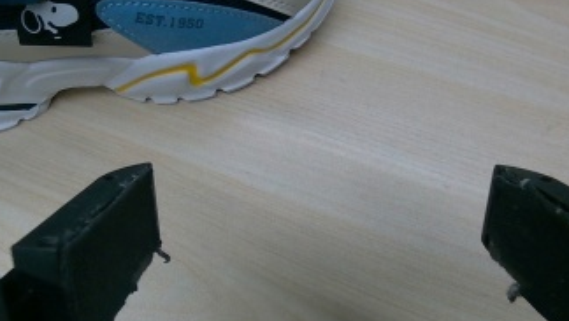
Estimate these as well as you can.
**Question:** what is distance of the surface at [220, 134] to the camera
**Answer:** Close to 17.0cm.

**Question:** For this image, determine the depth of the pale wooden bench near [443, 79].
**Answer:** Somewhere near 17.7cm.

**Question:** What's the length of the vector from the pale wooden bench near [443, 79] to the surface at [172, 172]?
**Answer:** My estimate is 13.0cm.

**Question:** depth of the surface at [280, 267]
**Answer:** About 14.6cm.

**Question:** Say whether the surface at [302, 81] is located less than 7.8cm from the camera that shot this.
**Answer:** no

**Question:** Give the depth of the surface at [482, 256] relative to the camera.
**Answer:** It's about 14.5cm away.

